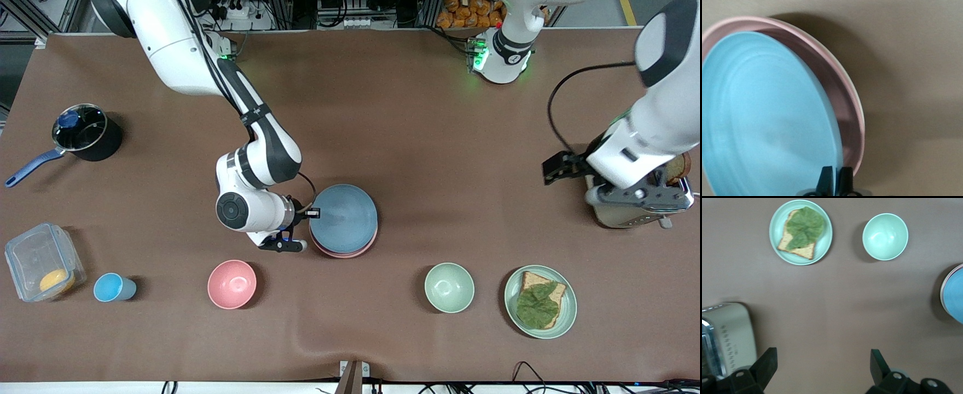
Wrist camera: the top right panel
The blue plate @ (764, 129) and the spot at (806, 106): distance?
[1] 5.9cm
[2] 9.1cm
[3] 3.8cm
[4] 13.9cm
1
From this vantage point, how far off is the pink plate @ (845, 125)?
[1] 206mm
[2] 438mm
1
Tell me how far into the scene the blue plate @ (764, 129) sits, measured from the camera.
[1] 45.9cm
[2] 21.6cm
2
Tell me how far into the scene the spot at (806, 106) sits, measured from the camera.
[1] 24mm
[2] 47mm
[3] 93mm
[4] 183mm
4
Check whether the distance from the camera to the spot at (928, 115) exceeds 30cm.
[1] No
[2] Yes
1
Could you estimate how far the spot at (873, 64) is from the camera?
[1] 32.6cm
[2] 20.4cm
2
